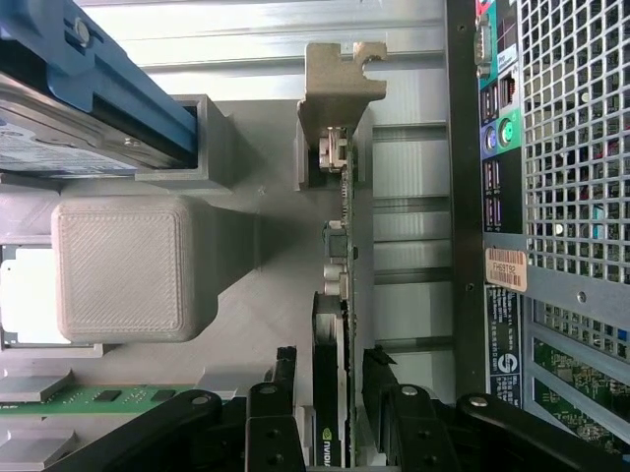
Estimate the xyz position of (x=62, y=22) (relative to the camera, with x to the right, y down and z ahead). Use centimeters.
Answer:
(-5.2, -4.5, 8.0)

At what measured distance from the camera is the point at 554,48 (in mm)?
136

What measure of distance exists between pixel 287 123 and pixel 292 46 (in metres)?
0.044

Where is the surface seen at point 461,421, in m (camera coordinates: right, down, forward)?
(0.038, 0.046, 0.098)

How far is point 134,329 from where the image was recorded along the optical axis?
0.238ft

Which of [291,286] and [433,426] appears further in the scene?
[291,286]

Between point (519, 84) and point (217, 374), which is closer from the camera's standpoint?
point (519, 84)

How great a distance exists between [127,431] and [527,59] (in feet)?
0.606

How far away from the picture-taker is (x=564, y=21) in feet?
0.428

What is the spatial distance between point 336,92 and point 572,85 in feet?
0.300

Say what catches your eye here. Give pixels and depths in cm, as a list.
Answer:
- gpu (341, 265): 14.1 cm

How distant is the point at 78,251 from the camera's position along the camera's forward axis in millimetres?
72

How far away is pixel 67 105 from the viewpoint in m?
0.089

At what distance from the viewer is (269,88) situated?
21.4 cm

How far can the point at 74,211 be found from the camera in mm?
72

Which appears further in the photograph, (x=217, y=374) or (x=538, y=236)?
(x=217, y=374)

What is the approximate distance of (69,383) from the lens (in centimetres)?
21.1
